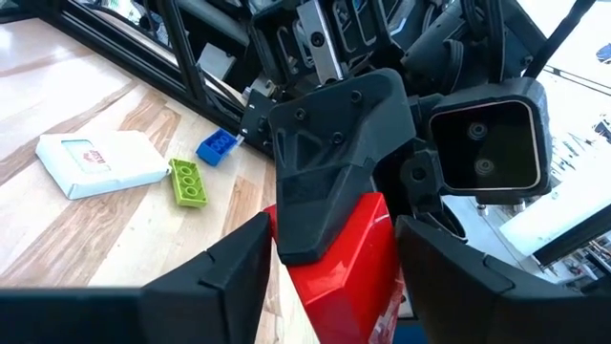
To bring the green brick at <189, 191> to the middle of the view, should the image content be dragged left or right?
Right.
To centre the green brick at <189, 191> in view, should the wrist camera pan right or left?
Left.
